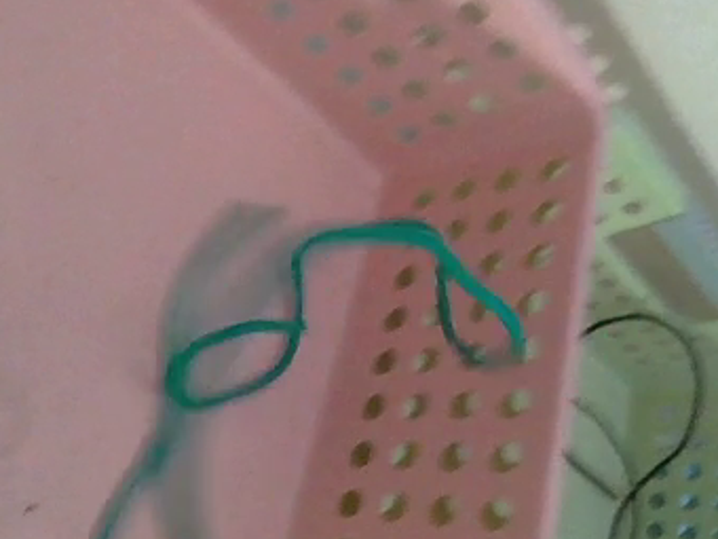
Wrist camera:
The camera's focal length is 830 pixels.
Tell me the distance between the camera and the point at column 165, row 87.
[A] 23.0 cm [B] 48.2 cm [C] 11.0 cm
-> [A]
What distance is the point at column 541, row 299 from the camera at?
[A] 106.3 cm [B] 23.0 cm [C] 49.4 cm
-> [B]
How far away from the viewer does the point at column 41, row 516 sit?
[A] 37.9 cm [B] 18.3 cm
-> [B]
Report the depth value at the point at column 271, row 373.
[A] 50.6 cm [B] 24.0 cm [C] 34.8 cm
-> [B]
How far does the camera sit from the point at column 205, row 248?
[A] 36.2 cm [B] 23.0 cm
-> [B]
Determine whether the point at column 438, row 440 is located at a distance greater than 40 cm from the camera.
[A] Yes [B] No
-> [B]
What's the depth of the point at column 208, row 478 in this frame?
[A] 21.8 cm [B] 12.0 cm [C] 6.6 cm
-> [A]
